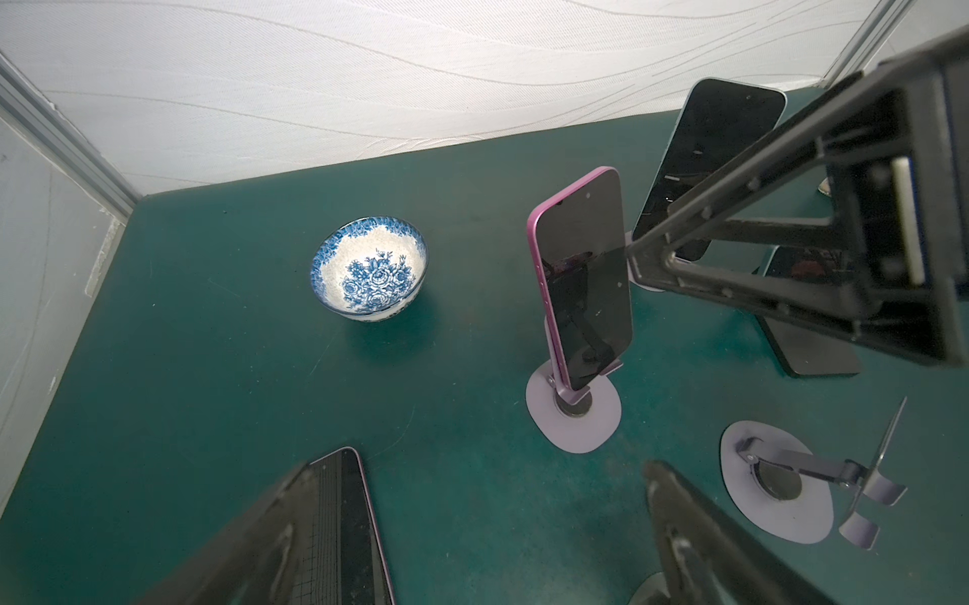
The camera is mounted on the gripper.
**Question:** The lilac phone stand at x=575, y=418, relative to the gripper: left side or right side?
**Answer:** Going by the photo, right.

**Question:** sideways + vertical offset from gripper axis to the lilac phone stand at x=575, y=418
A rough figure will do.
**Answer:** The gripper should go 9 cm right and 15 cm down.

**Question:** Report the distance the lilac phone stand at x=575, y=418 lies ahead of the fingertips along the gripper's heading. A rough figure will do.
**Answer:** Around 17 cm forward.

